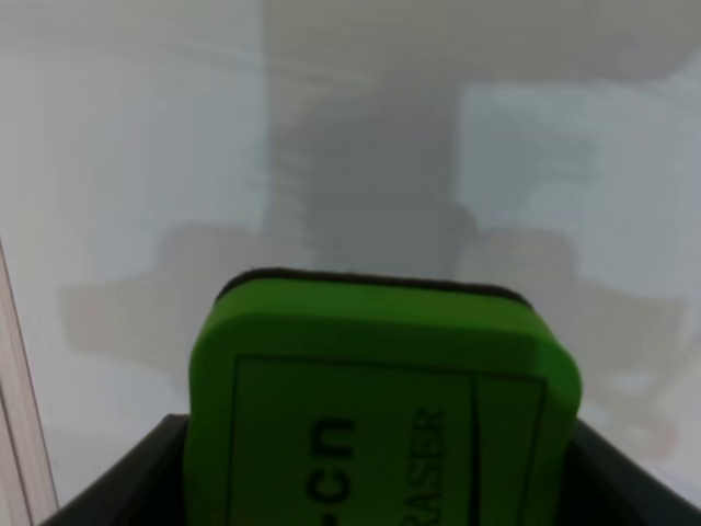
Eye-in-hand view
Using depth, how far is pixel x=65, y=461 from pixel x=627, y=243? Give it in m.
It comes to 0.211 m.
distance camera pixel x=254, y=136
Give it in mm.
Pixel x=254, y=136 sits about 193 mm away.
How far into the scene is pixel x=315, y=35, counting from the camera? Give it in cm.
The depth is 18.0 cm.
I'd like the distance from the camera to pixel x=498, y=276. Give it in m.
Pixel x=498, y=276 sits about 0.203 m away.
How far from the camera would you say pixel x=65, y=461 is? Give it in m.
It's 0.251 m away.
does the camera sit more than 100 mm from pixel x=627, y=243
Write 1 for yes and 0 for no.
1
